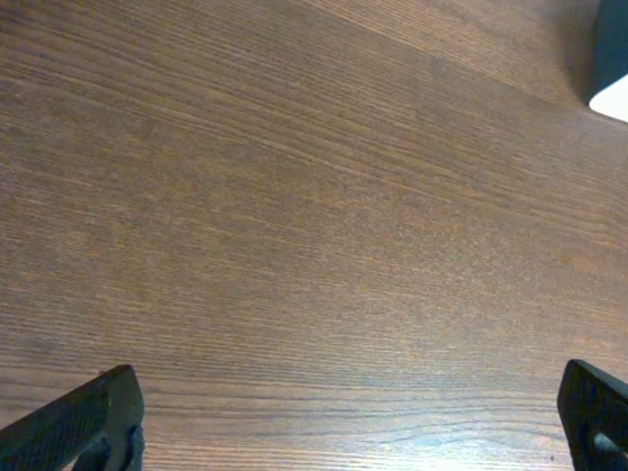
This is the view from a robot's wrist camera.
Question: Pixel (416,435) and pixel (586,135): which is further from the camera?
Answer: pixel (586,135)

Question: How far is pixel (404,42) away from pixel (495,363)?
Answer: 243 mm

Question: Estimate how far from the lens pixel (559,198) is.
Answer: 327 mm

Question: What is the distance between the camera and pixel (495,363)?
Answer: 300 mm

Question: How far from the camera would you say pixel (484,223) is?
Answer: 307 mm

